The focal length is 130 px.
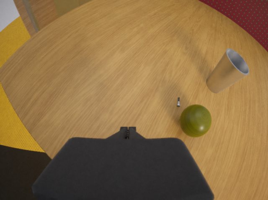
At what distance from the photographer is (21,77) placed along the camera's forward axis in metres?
0.228

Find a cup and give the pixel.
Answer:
(227, 71)

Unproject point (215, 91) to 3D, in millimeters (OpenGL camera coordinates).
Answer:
(190, 19, -251)

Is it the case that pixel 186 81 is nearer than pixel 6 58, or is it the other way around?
pixel 186 81

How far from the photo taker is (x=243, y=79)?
298 mm

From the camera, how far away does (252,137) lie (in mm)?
219

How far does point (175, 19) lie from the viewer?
383 millimetres

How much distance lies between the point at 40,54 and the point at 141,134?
0.330m

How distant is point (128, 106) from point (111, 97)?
0.035 metres

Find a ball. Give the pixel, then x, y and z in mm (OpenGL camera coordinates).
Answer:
(195, 120), at (91, -31, -169)

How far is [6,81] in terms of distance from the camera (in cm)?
21.9

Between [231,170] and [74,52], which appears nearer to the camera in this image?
[231,170]

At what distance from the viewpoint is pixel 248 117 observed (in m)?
0.241

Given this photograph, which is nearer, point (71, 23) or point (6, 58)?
point (71, 23)

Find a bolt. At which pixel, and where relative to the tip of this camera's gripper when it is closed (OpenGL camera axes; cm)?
(178, 103), offset (9.3, 3.2, -6.7)

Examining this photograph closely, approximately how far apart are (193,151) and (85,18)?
480 millimetres

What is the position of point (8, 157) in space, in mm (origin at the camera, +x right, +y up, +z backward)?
(-563, -263, -322)

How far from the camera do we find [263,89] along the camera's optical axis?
0.301 m

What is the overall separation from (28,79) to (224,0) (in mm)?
1053

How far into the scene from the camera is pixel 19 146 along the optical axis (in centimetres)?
86.3
